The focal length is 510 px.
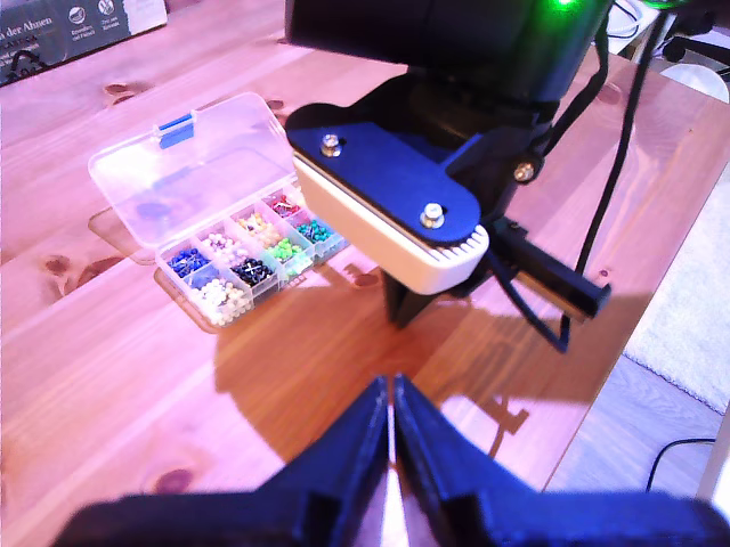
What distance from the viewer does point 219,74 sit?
0.46 m

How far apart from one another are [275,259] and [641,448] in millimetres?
1046

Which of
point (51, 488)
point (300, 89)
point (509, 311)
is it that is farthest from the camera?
point (300, 89)

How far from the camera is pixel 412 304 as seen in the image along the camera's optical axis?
28.0cm

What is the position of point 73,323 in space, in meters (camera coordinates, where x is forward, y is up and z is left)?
(0.292, -0.024, 0.169)

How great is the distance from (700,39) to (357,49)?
9.244 ft

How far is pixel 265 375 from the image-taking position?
0.28m

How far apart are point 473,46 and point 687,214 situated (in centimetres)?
32.2

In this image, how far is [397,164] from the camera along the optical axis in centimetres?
16.3

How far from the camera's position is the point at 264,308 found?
0.31 m

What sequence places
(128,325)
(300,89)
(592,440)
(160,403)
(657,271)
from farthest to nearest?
(592,440) > (300,89) > (657,271) > (128,325) > (160,403)

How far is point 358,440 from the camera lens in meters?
0.10

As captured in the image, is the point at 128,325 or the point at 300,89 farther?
the point at 300,89

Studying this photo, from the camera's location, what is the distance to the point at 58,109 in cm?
40.5

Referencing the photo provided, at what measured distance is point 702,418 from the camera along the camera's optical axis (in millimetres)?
1135

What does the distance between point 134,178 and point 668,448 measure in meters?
1.15

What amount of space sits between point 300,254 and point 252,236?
0.04m

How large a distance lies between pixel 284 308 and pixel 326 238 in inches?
2.27

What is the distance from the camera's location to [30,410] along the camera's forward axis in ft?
0.85

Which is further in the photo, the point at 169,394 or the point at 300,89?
the point at 300,89

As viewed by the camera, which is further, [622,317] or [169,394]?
[622,317]

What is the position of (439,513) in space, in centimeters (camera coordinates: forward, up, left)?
(7.5, -3.4, -1.0)

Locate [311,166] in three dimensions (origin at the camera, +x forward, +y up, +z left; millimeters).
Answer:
(164, 36, 19)
